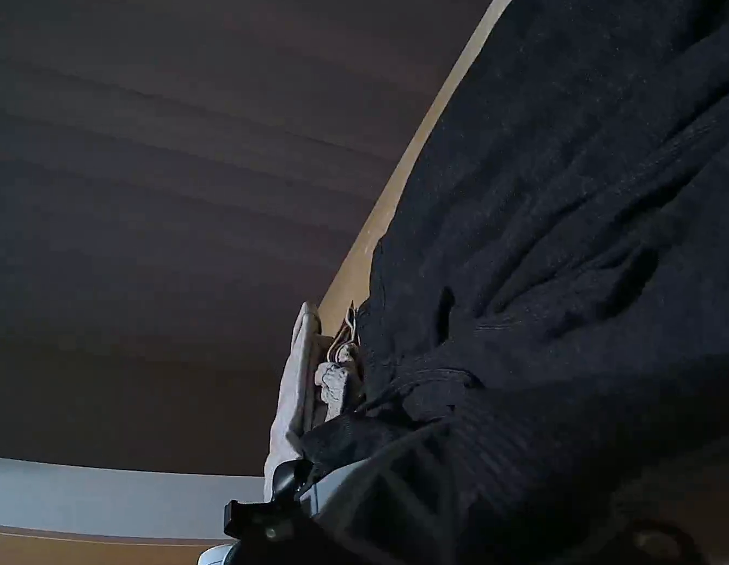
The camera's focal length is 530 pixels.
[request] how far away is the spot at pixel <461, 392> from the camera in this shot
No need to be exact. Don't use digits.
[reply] thirty-four centimetres
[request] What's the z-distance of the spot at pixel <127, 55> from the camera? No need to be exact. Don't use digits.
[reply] one hundred ten centimetres
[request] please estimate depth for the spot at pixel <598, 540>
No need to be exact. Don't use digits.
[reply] seven centimetres
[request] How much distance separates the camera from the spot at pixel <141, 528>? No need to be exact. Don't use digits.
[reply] one hundred sixty-nine centimetres
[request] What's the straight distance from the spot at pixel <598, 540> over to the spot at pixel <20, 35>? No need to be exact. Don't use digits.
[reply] one hundred thirty-five centimetres
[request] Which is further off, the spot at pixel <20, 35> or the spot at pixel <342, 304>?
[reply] the spot at pixel <20, 35>
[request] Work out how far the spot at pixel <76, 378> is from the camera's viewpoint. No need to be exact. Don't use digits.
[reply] two hundred forty-eight centimetres
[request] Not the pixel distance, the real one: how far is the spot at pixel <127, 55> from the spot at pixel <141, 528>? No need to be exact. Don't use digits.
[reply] one hundred thirty-eight centimetres
